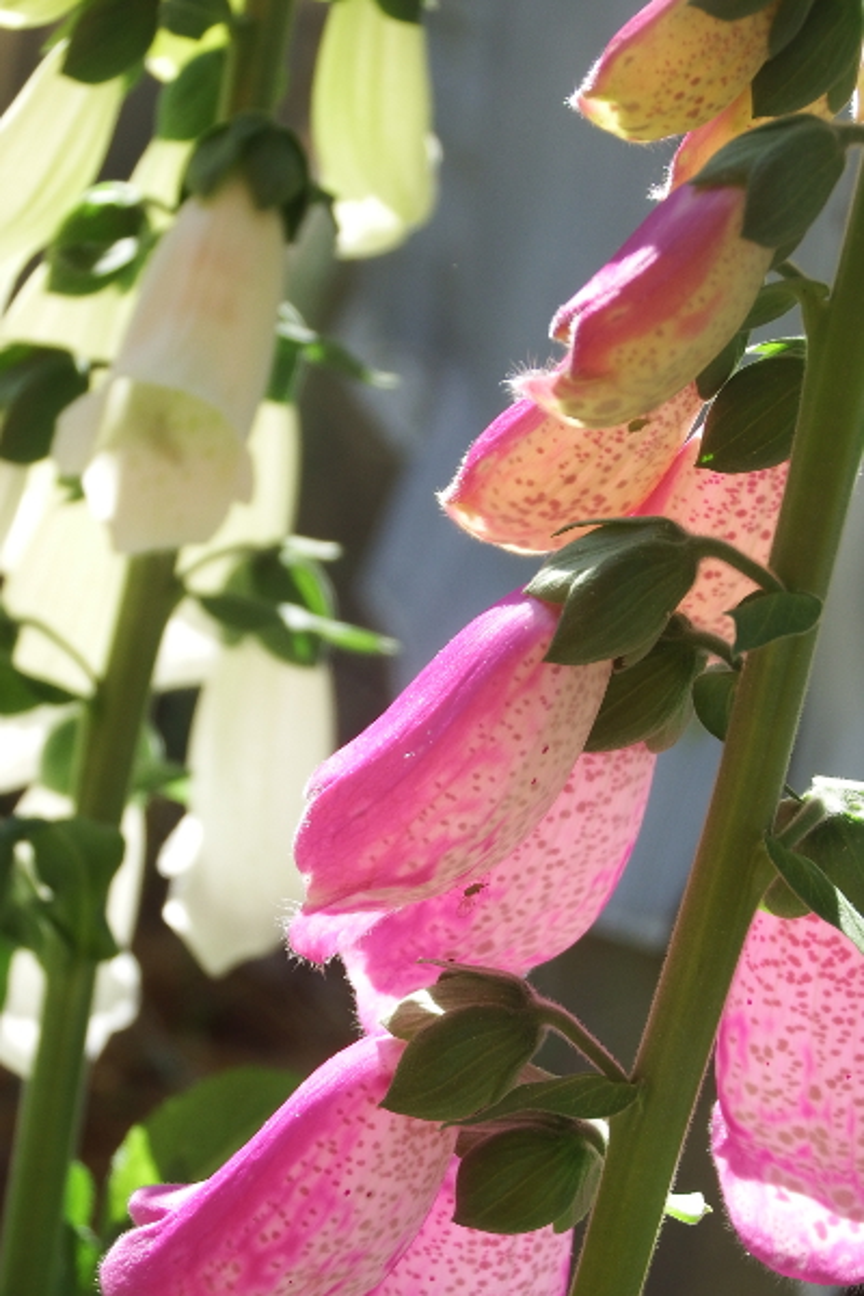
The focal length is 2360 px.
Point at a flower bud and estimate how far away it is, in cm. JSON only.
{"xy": [562, 471], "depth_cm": 23.2}
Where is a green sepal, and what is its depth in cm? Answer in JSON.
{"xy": [562, 1100], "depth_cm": 22.1}
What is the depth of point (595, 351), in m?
0.206
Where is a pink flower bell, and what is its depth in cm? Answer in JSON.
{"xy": [506, 895], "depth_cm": 24.5}
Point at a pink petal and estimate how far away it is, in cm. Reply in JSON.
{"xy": [450, 767], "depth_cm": 21.6}
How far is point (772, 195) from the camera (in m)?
0.208
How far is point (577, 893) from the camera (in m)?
0.247
